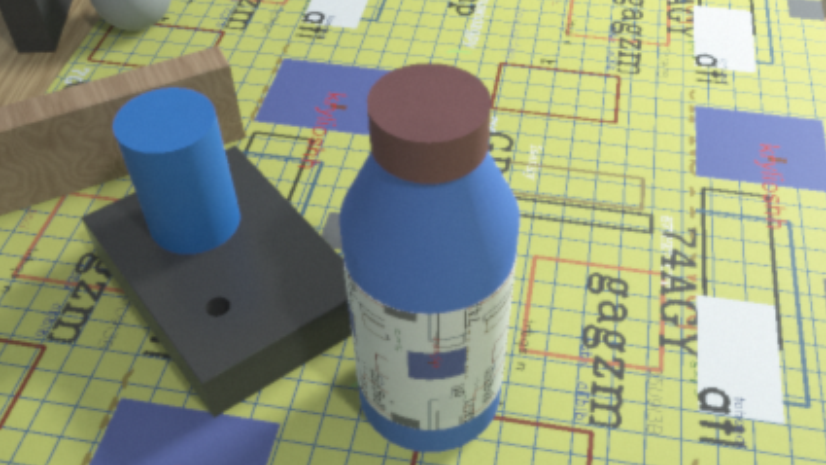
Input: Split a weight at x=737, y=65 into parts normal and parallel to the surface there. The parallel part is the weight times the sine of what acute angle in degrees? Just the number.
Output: 0
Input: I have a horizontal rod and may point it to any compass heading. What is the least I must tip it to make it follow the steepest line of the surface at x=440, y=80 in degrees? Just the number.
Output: 0
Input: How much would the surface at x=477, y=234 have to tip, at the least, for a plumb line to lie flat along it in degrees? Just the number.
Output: 25
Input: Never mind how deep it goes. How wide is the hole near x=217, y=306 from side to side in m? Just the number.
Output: 0.01
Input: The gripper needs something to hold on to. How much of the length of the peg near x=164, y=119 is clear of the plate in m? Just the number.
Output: 0.05
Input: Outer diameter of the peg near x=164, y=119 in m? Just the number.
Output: 0.03
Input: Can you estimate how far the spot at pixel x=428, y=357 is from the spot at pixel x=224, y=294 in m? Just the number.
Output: 0.09
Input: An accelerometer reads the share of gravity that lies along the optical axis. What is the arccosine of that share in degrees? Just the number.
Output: 43
